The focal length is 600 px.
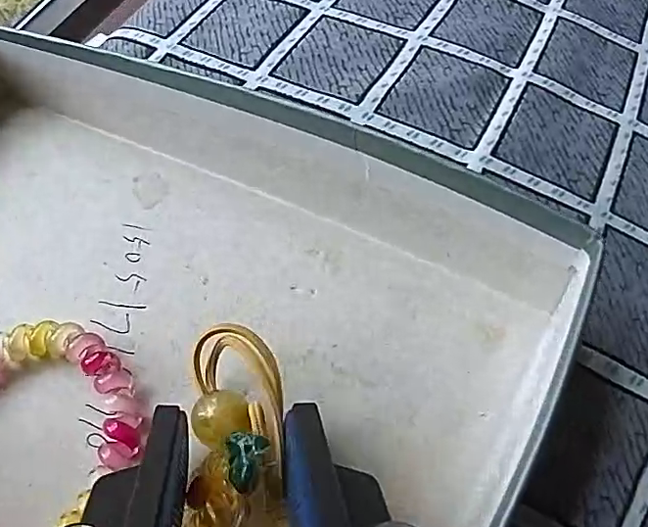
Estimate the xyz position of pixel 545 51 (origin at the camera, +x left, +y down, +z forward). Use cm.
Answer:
(-8.0, -7.4, 19.4)

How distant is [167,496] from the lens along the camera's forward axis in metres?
0.085

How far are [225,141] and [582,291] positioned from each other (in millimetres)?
98

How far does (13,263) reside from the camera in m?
0.159

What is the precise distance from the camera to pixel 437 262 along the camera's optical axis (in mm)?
152

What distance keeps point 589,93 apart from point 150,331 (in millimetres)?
159

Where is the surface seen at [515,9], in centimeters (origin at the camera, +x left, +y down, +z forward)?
(-7.6, -9.6, 20.8)

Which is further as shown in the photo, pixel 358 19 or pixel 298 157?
pixel 358 19

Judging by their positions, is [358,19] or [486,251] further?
[358,19]

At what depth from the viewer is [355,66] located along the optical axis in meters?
0.196

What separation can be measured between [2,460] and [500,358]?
124 mm

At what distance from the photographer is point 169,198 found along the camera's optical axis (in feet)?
0.548

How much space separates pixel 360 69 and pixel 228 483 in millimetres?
140

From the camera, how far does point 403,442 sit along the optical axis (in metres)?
0.131

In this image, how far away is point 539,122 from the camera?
0.178m

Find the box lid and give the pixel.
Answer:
(561, 351)

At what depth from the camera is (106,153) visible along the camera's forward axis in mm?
179
